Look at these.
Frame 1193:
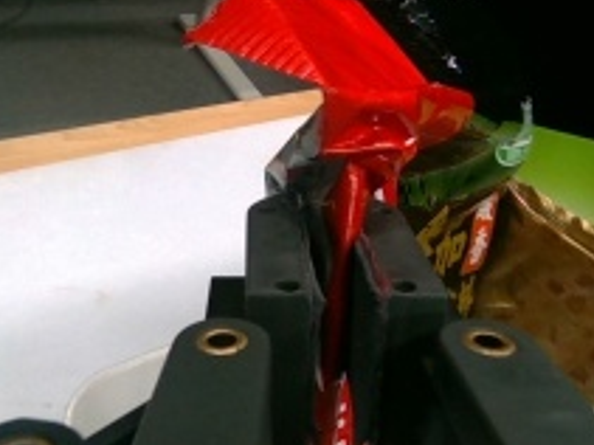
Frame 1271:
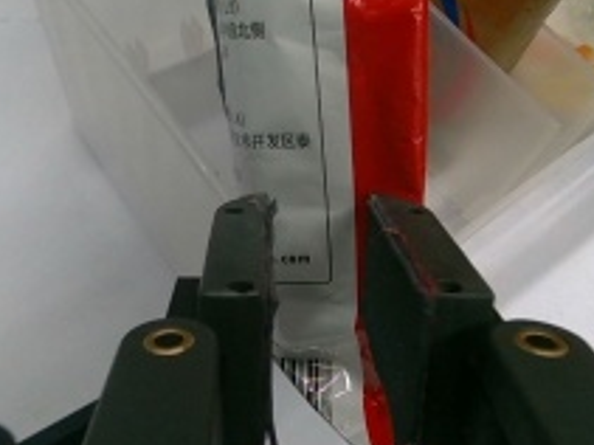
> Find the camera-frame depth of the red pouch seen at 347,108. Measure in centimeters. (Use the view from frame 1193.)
9
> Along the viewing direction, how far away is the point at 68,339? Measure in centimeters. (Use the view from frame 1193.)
33
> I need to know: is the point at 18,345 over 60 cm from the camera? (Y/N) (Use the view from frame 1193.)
N
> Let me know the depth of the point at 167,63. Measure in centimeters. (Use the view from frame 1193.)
174
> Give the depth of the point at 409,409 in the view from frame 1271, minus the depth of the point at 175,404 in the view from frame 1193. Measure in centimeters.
2
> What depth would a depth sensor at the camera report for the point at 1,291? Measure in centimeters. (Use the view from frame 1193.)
34
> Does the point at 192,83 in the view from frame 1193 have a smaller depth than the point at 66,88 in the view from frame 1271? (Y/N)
N
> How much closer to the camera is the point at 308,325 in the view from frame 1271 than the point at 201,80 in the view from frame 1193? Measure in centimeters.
160
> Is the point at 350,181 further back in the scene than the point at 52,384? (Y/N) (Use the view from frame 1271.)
N
